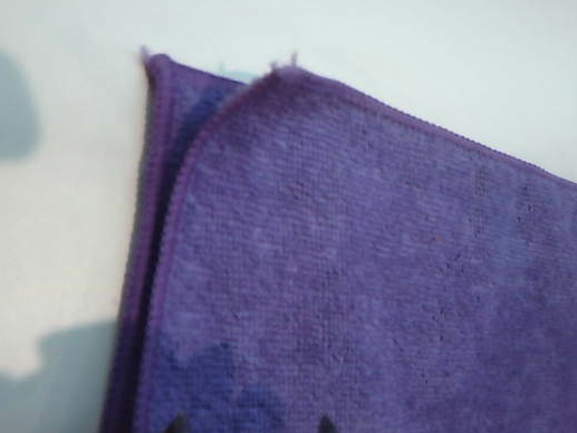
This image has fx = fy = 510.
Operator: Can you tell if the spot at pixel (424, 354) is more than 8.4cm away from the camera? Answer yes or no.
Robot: yes
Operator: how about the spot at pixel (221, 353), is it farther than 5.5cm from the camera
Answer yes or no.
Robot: yes
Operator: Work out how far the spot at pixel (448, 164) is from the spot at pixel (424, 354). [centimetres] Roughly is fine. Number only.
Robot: 7
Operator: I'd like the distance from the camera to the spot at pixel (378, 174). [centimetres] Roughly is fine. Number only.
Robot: 17
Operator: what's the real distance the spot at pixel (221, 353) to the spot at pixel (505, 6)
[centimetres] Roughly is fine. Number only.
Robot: 18
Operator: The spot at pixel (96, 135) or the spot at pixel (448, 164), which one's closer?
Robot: spot at pixel (96, 135)
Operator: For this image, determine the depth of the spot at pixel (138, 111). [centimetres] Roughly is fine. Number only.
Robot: 13
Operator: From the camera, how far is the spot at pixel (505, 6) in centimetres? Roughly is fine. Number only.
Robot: 21
